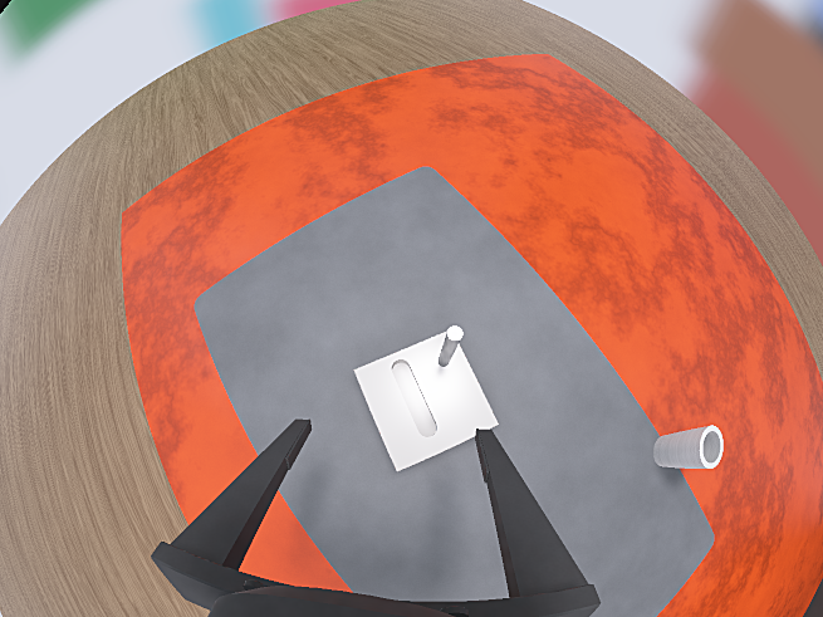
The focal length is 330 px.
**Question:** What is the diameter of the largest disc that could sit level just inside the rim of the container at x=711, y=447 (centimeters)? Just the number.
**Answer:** 2

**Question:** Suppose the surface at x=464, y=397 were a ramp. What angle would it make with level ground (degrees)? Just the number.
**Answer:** 0

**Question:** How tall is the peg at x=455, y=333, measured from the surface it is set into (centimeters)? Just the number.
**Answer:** 6

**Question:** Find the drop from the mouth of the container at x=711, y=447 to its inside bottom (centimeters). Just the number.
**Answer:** 5

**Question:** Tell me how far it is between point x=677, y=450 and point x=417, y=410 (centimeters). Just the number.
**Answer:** 19

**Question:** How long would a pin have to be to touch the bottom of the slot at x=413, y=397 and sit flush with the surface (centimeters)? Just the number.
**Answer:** 1

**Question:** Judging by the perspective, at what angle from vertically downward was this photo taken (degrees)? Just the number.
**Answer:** 23

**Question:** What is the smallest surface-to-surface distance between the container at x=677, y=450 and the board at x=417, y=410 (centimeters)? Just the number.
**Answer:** 14

